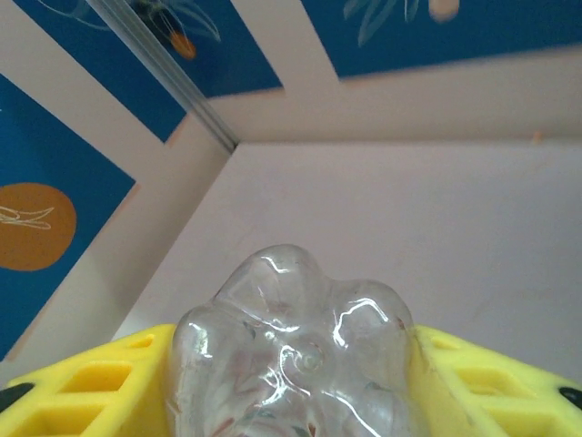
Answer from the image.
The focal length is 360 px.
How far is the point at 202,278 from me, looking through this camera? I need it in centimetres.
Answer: That's 68.8 centimetres.
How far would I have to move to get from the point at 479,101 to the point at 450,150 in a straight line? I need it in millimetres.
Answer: roughly 85 millimetres
